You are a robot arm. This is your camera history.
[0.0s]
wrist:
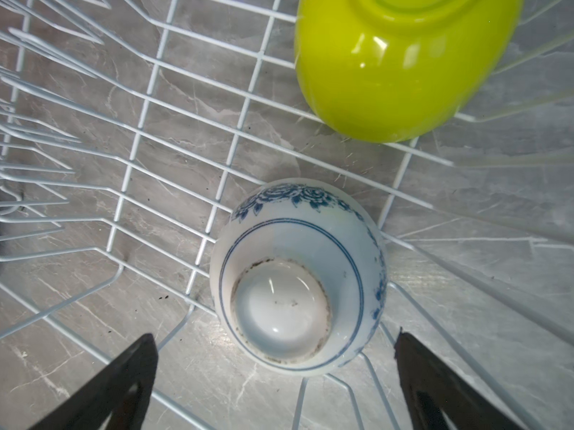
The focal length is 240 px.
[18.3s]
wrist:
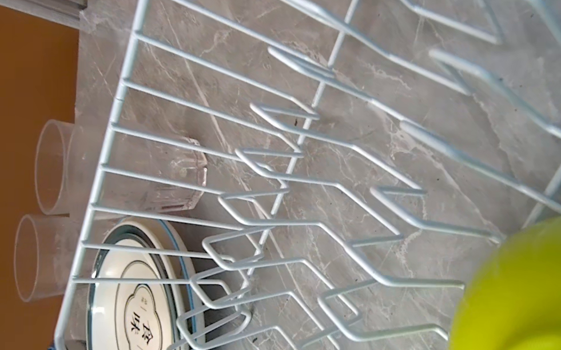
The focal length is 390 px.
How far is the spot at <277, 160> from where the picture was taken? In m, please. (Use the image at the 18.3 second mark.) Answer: 0.310
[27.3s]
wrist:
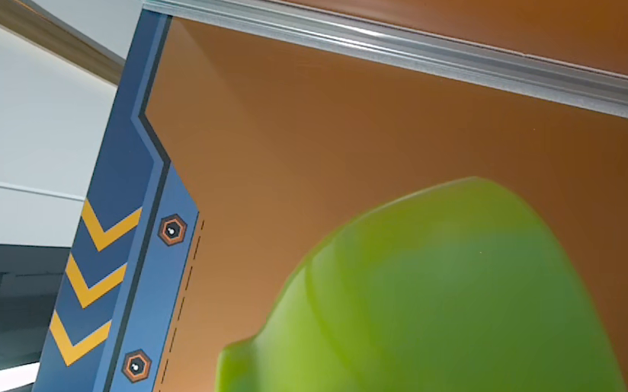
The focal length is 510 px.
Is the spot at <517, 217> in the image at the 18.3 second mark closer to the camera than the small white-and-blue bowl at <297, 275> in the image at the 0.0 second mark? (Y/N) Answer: N
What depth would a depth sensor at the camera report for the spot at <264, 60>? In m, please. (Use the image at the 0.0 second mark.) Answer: 0.185
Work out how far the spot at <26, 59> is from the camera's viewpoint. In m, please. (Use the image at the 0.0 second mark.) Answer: 0.231
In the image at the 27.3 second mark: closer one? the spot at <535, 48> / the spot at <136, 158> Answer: spot at <535, 48>
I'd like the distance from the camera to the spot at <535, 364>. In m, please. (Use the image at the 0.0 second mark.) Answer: 0.169
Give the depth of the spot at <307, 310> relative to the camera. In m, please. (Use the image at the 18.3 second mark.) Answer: 0.273
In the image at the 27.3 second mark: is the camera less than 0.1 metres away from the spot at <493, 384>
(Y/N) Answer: Y
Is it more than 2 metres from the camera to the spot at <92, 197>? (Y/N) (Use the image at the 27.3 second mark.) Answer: N
